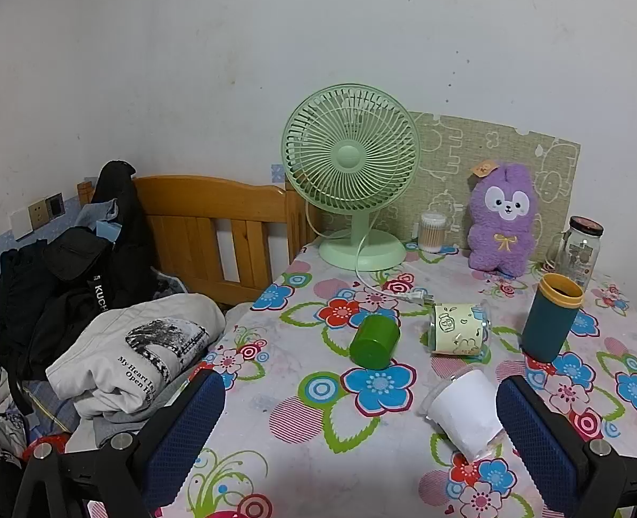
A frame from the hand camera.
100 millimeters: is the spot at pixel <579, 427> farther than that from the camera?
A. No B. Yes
B.
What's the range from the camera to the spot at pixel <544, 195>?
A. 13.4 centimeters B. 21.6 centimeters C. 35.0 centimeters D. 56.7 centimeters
D.
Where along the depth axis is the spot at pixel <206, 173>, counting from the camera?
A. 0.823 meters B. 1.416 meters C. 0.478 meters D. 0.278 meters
A.
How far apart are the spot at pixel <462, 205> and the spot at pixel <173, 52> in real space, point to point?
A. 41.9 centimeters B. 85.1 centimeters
B.
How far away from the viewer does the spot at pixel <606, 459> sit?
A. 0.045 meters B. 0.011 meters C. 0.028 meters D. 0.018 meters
A.
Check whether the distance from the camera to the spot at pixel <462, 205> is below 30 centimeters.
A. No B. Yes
A.
